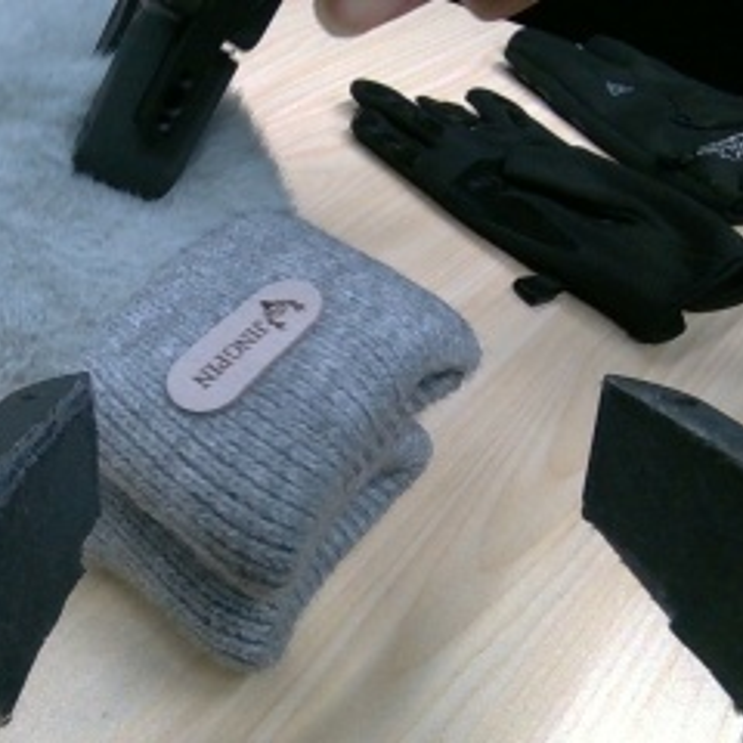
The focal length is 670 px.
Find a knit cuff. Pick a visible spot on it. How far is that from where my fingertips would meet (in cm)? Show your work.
Where the fingertips would meet: pixel (342, 415), depth ≈ 11.4 cm
Knit cuff: pixel (249, 351), depth ≈ 13.0 cm
Forward = object depth - fingertip depth = 13.0 - 11.4 = 1.6 cm
Right of the fingertips ≈ -1.7 cm
Down from the fingertips ≈ -1.1 cm
Distance = √(forward² + right² + down²) = √(1.6² + (-1.7)² + (-1.1)²) = 2.6 cm
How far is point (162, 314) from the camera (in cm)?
13.8
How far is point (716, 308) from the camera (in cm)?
26.6
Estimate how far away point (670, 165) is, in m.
0.329
